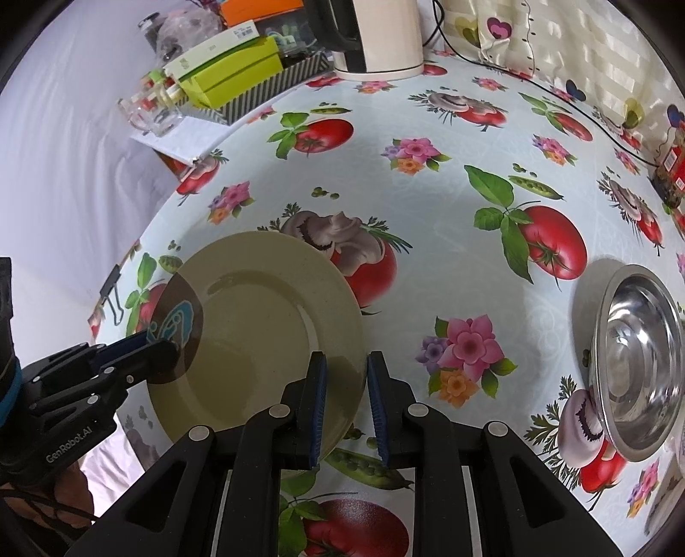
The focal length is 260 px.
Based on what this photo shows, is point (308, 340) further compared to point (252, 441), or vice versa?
point (308, 340)

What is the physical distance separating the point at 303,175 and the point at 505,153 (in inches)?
7.76

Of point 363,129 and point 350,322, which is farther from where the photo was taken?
point 363,129

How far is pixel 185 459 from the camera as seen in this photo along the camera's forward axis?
2.09 inches

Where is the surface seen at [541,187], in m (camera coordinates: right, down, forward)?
(0.177, -0.092, 0.170)

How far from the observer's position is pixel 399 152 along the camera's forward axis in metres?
0.213

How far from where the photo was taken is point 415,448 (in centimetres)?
6.6

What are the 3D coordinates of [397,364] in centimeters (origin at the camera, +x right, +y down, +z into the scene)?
(3.2, 4.2, 14.6)

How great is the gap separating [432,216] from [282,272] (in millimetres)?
114

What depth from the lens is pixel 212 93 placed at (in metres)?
0.291

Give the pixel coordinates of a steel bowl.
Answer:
(638, 356)

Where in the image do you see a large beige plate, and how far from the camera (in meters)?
(257, 334), 0.148 meters

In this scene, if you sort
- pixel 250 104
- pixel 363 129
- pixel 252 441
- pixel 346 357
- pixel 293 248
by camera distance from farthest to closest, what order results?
1. pixel 250 104
2. pixel 363 129
3. pixel 293 248
4. pixel 346 357
5. pixel 252 441

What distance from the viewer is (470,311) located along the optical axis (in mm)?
148

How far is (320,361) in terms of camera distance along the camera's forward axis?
111 millimetres

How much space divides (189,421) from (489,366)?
189 mm

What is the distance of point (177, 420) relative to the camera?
13.2 cm

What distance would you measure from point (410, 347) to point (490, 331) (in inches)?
2.03

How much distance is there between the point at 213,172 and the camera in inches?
10.55
